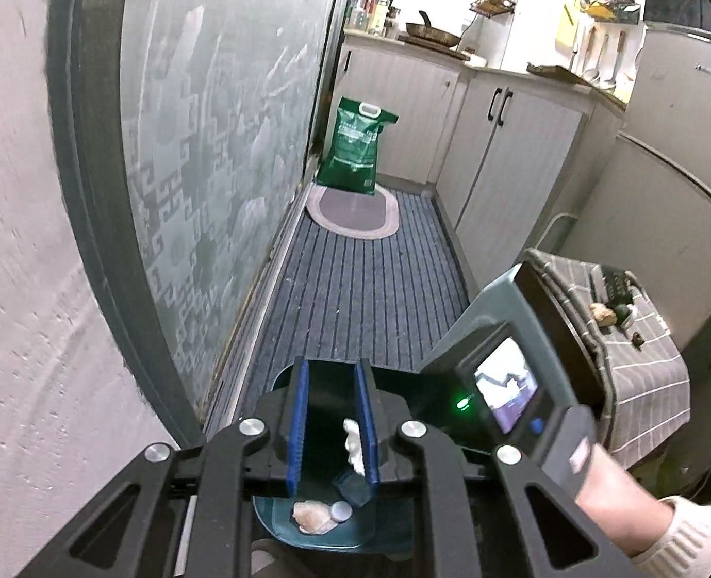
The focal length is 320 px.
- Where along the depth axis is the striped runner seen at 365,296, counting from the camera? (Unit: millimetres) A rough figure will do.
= 908
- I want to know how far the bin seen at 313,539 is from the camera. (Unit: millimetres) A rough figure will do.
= 410
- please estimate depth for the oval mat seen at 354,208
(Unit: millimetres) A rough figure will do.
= 1287
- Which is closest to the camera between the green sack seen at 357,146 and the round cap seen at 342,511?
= round cap
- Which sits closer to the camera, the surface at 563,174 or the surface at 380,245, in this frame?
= surface at 563,174
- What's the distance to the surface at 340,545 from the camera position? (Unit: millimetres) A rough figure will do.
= 410
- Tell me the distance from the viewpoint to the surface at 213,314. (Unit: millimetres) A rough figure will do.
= 408
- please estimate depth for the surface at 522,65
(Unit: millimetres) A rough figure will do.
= 1047
